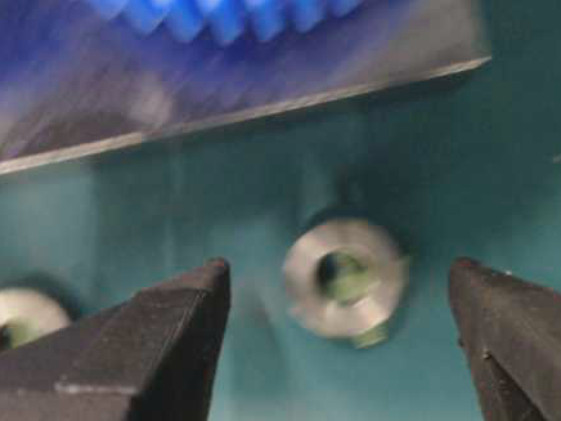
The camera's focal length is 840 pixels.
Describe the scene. A round silvery metal piece with a hole in it sits on a dark teal surface, between two dark gripper fingers. A similar round piece is partly visible at the left edge. At the top is a shiny metallic block or plate with something bright blue and bumpy on it.
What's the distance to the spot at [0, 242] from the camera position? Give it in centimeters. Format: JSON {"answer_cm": 17.3}
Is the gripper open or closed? The gripper is open, with its two fingers spread apart.
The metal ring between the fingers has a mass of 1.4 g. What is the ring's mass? The ring's mass is 1.4 g.
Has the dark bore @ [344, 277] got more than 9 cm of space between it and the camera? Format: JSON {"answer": true}
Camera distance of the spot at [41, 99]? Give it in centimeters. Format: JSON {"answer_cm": 15.2}
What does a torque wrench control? How tightly a fastener is turned
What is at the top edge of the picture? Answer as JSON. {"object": "bright blue bumpy item on a shiny metallic block or plate"}
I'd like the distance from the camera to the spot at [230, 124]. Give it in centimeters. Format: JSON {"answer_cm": 17.1}
